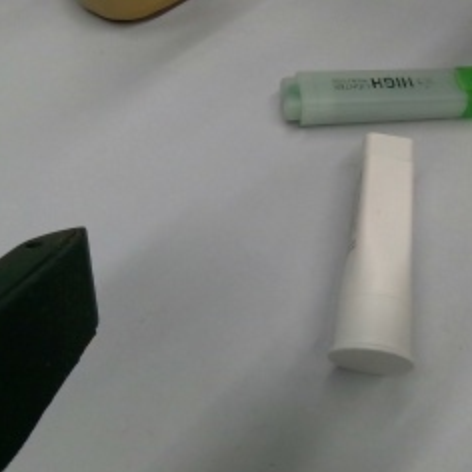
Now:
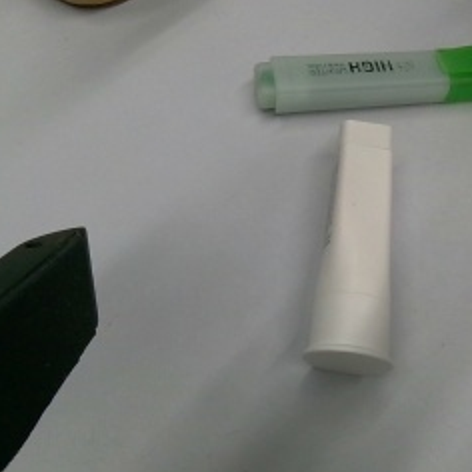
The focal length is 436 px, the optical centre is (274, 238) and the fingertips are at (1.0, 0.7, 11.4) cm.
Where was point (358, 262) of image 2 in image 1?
[381, 266]
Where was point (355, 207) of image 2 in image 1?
[378, 214]
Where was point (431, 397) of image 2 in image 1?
[449, 397]
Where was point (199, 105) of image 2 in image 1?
[227, 116]
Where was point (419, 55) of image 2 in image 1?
[438, 72]
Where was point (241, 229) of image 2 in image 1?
[266, 234]
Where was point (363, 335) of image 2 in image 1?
[386, 334]
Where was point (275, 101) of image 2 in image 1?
[300, 113]
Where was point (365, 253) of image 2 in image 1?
[388, 257]
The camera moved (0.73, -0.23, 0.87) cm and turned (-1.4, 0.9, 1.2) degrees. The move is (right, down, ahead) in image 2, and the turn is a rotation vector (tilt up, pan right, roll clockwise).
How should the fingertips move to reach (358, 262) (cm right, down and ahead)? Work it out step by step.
Match in image 1: (381, 266)
Lens distortion: small
Without the rotation = (381, 266) rotated by (1.4, -0.9, -1.2) degrees = (374, 253)
Parallax in x = 374 − 358 = 16 px
Pixels from centre = 374 − 274 = 100 px
Depth = (focal length × move right − pixels from centre × move ahead) ÷ parallax = (436 × 0.73 − 100 × 0.87) ÷ 16 = (318.28 − 87) ÷ 16 = 231.28 ÷ 16 = 14.5 cm
Right of the camera = (x − centre x) × depth ÷ focal length = (358 − 274) × 14.5 ÷ 436 = 2.8 cm
Down from the camera = (y − centre y) × depth ÷ focal length = (262 − 238) × 14.5 ÷ 436 = 0.8 cm
Offset = (right, down, depth) − fingertips = (2.8, 0.8, 14.5) − (1.0, 0.7, 11.4) = (1.8, 0.1, 3.1) cm
Between the fingers? no
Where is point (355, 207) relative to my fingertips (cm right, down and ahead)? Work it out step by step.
Match in image 1: (378, 214)
Lens distortion: small
Without the rotation = (378, 214) rotated by (1.4, -0.9, -1.2) degrees = (370, 201)
Parallax in x = 370 − 355 = 15 px
Pixels from centre = 370 − 274 = 96 px
Depth = (focal length × move right − pixels from centre × move ahead) ÷ parallax = (436 × 0.73 − 96 × 0.87) ÷ 15 = (318.28 − 83.52) ÷ 15 = 234.76 ÷ 15 = 15.7 cm
Right of the camera = (x − centre x) × depth ÷ focal length = (355 − 274) × 15.7 ÷ 436 = 2.9 cm
Down from the camera = (y − centre y) × depth ÷ focal length = (207 − 238) × 15.7 ÷ 436 = -1.1 cm
Offset = (right, down, depth) − fingertips = (2.9, -1.1, 15.7) − (1.0, 0.7, 11.4) = (1.9, -1.8, 4.3) cm
Between the fingers? no
